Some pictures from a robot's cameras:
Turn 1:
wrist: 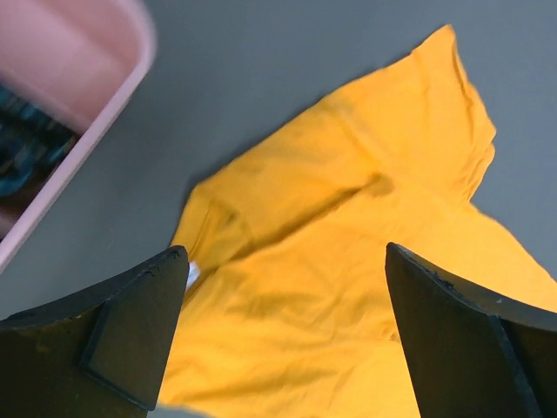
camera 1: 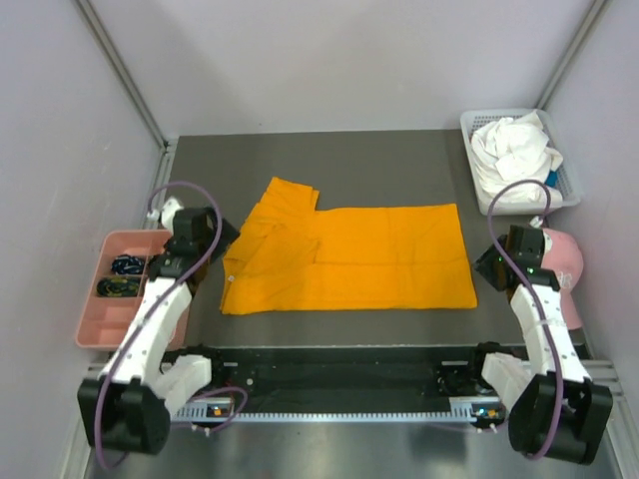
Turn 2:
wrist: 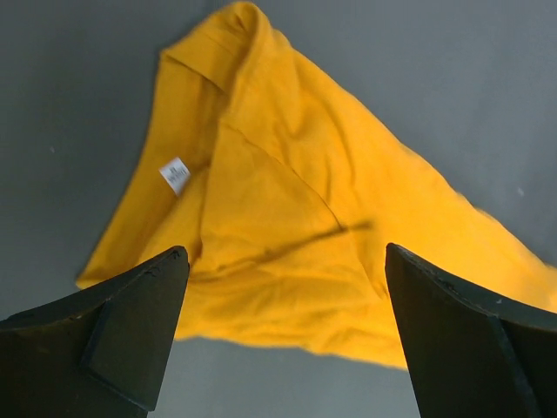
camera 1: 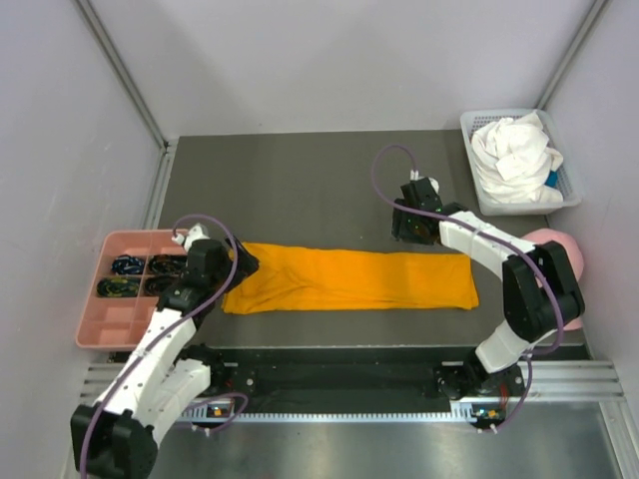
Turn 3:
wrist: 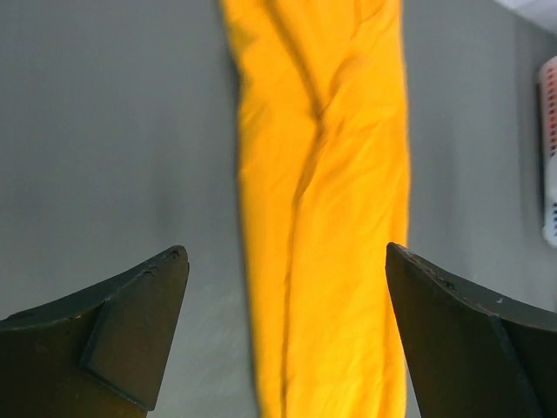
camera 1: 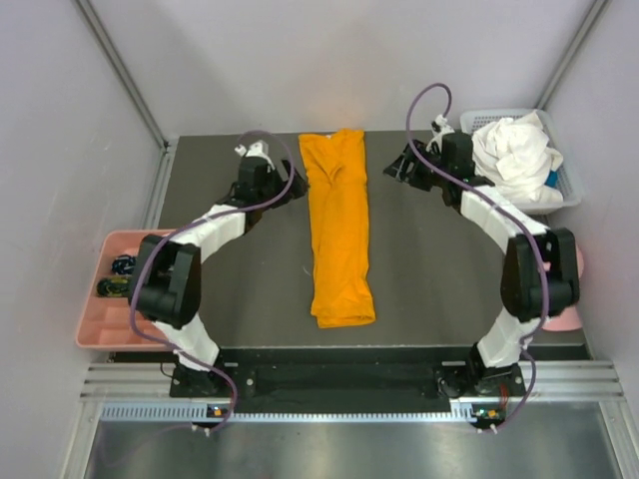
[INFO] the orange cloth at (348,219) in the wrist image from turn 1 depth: 12.3 inches.
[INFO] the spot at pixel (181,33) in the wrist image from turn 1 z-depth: 9.9 inches.
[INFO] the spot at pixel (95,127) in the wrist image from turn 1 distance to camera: 6.5 inches.
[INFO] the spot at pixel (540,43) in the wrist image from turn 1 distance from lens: 16.2 inches.
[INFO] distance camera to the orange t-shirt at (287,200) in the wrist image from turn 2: 8.7 inches.
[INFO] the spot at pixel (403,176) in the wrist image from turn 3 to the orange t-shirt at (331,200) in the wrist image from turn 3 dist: 3.4 inches.
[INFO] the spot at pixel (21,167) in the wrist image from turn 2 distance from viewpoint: 6.8 inches.
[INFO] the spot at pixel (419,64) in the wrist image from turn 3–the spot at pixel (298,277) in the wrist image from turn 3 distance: 10.9 inches.
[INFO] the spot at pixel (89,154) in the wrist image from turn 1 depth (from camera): 9.1 inches.
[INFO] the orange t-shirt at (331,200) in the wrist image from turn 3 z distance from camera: 11.4 inches.
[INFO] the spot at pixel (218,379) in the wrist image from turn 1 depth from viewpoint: 10.8 inches.
